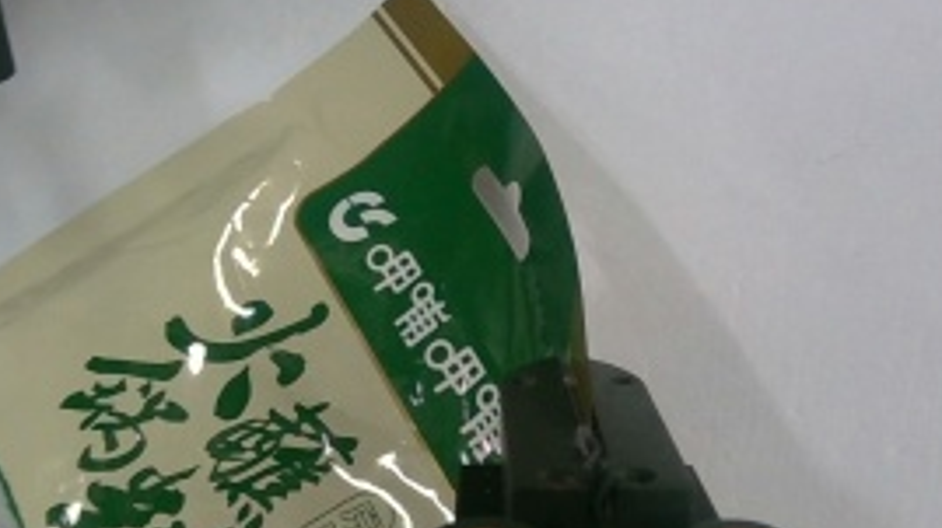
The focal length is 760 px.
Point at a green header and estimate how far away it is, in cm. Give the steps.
Pixel: (463, 291)
Opposite edges: (361, 326), (563, 207)
Size in the image = √((563 - 361)² + (326 - 207)²) = 234 px
True size ≈ 4.1 cm
Distance = focal length · true size / size in the image = 760 · 4.1 / 234 = 13.3 cm
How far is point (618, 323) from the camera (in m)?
0.13
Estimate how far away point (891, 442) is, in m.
0.12
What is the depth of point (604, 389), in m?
0.10
